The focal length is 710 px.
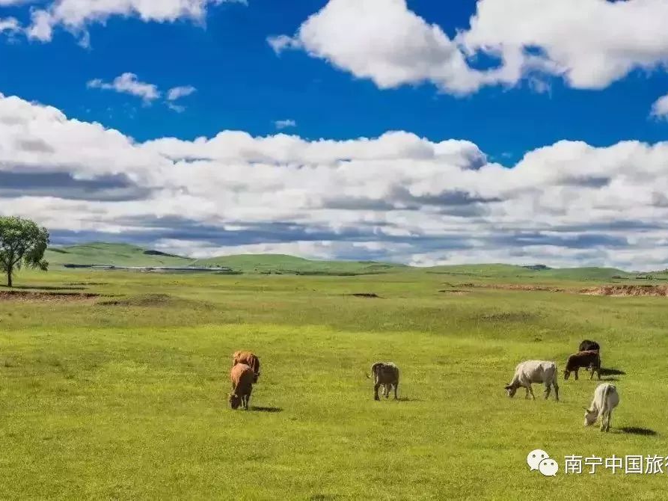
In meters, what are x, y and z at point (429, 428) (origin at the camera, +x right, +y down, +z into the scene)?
(3.61, 6.75, 26.83)

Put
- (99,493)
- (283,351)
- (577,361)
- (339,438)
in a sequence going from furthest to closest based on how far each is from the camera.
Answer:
(283,351) → (577,361) → (339,438) → (99,493)

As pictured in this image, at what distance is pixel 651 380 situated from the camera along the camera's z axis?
142 feet

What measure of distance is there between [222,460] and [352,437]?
5249 millimetres

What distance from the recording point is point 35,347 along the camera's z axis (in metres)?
49.0

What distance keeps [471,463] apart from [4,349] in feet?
122

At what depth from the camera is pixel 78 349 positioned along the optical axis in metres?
48.5

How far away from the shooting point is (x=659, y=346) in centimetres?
5260

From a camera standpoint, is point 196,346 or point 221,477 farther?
point 196,346

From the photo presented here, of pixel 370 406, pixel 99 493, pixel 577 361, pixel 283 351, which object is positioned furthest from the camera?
pixel 283 351

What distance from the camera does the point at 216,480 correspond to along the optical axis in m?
19.9

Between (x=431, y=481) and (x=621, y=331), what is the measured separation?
44941mm

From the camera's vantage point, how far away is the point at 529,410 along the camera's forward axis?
3084 centimetres

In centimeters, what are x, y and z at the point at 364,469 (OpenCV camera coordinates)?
(91, 653, 2105)

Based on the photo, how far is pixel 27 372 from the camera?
1520 inches

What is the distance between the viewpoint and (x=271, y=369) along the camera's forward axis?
43.5m

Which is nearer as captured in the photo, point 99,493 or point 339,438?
point 99,493

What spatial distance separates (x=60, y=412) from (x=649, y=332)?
153ft

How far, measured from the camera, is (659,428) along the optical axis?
27584 mm

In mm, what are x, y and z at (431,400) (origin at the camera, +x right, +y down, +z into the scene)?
(4612, 7123, 33511)

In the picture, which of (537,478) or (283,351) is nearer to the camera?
(537,478)

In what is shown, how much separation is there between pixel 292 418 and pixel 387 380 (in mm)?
6934

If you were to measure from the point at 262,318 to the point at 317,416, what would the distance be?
48.2 m
